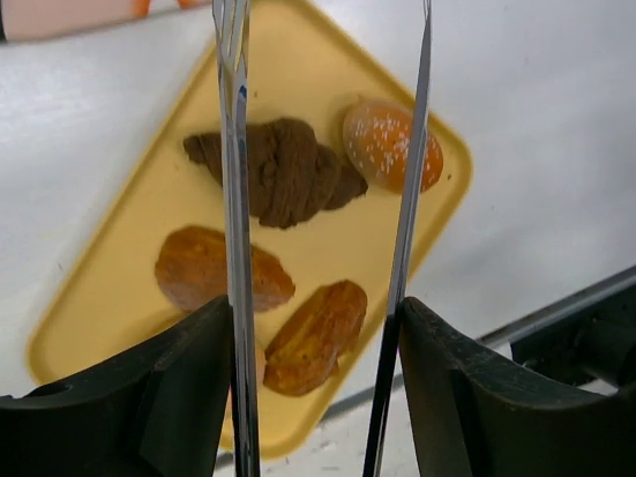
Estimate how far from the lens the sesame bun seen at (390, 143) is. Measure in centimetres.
29.7 cm
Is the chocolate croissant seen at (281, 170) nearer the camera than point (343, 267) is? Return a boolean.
true
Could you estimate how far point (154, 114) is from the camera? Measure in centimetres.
28.7 cm
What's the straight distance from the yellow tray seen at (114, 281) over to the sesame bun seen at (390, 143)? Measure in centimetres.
20.4 cm
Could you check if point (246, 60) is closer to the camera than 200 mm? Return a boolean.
false
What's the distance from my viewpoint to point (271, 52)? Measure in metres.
0.300 m
